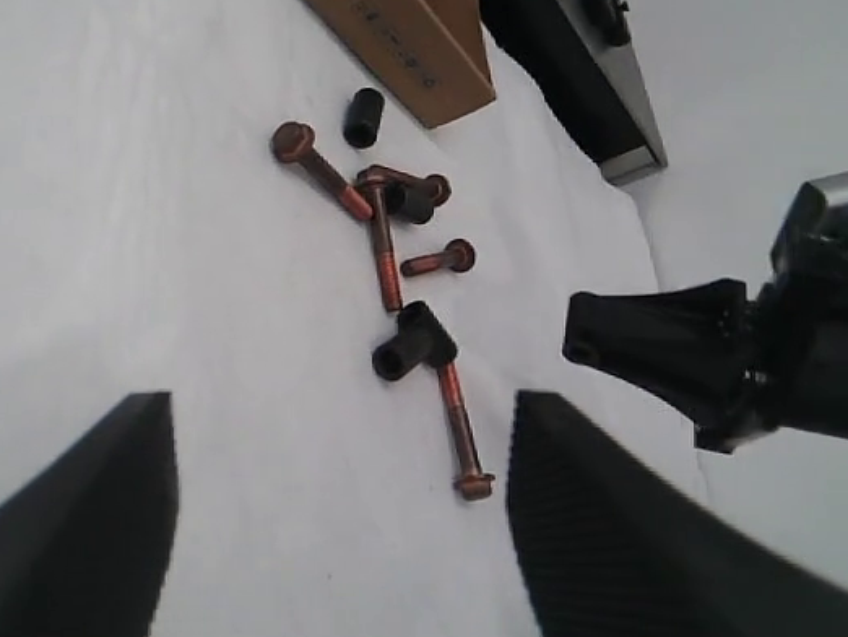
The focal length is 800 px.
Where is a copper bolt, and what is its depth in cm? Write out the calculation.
Location: (471, 483)
Edges: (437, 375), (479, 499)
Size in the image = sqrt((479 - 437)^2 + (499 - 375)^2) = 131 px
Real size ≈ 6.4 cm
Depth = focal length * real size / size in the image = 800 * 6.4 / 131 = 39.1 cm
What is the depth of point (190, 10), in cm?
34.1
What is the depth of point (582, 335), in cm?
35.2
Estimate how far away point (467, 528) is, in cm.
38.9
